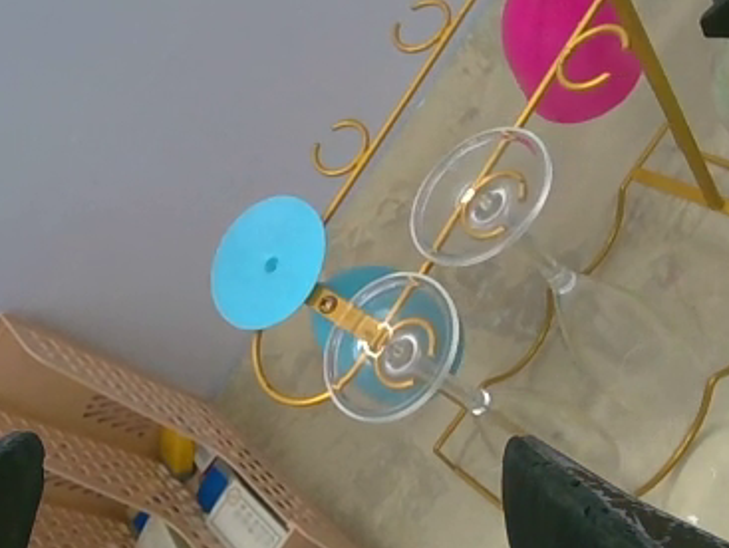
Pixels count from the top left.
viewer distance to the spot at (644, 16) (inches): 30.1
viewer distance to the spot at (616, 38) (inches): 18.7
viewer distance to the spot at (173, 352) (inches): 31.8
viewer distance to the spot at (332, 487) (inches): 28.7
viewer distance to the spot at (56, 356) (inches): 25.7
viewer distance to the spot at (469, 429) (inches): 26.8
